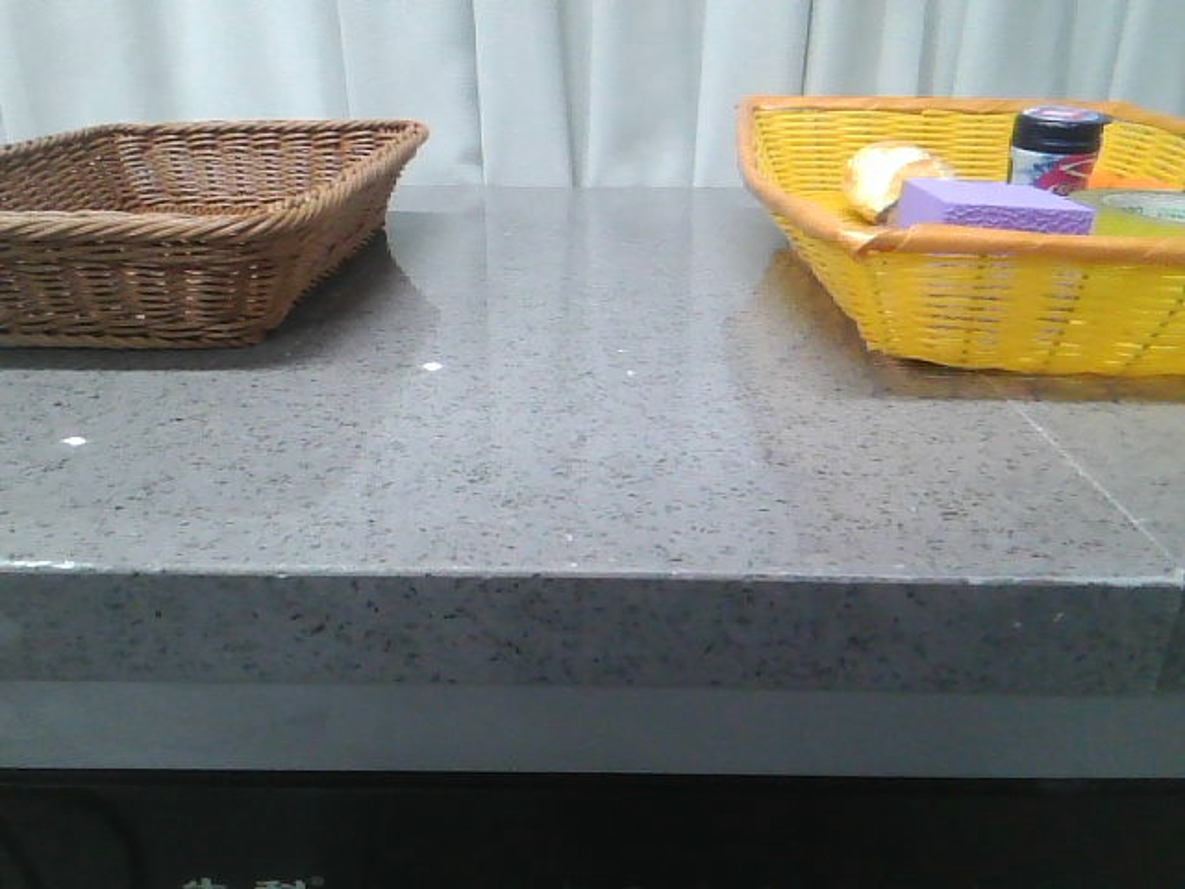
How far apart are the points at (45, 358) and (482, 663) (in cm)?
28.0
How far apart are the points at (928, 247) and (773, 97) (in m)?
0.528
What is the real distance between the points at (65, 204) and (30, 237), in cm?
26.4
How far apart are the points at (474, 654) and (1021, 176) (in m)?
0.457
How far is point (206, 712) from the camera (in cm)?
29.5
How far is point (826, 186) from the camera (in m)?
0.669
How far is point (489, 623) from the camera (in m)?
0.257
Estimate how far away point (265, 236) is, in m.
0.365
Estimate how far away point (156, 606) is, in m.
0.256
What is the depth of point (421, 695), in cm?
29.1
